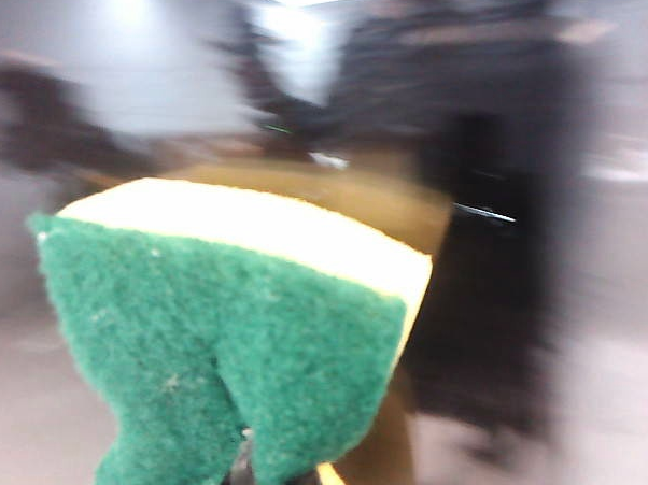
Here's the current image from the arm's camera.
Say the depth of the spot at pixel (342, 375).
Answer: ~90 millimetres
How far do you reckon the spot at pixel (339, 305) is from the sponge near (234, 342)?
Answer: ~22 millimetres
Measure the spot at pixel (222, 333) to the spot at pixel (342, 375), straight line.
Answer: ~25 millimetres
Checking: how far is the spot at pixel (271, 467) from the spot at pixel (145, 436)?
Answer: ~33 millimetres
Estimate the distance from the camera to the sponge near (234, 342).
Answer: ~95 millimetres
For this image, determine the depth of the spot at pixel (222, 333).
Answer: ~96 millimetres
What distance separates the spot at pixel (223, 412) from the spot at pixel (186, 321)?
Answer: ~21 millimetres
